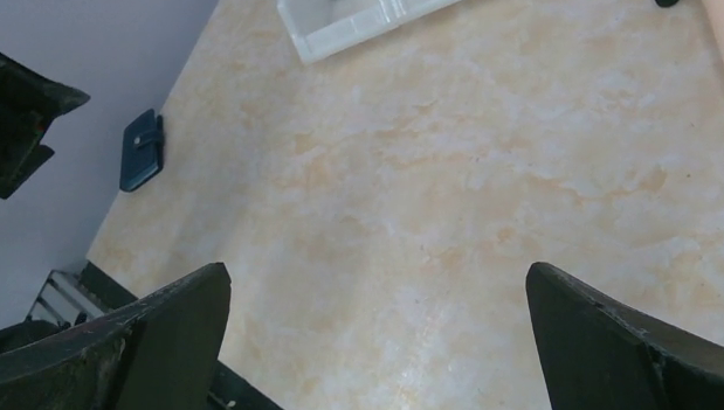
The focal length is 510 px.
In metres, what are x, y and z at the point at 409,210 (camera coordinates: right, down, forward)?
(0.043, 0.005, 0.449)

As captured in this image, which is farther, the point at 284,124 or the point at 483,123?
the point at 284,124

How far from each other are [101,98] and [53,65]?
0.07m

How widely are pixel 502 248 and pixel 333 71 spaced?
299 millimetres

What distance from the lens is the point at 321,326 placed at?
460 mm

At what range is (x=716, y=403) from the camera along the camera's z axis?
0.06 m

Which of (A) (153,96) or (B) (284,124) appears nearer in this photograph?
(B) (284,124)

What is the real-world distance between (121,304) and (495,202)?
494 mm

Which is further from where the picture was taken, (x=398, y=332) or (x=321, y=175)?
(x=321, y=175)

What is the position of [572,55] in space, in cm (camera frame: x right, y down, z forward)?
(17.6, -12.5, 41.1)

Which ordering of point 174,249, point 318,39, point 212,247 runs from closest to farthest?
1. point 318,39
2. point 212,247
3. point 174,249

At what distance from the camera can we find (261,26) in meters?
0.70

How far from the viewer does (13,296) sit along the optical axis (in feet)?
2.43

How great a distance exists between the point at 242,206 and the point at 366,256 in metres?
0.19

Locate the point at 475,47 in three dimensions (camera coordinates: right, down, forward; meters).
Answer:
(0.108, -0.150, 0.473)

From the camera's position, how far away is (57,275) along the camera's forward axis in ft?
2.49

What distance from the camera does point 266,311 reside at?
0.50 m

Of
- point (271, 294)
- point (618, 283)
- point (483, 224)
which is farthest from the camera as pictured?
point (271, 294)

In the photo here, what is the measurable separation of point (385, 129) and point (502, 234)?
0.561 feet

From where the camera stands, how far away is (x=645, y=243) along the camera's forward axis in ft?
1.08

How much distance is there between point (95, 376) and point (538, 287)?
4.14 inches

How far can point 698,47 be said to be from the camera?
1.162 feet

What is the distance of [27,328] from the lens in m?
0.50
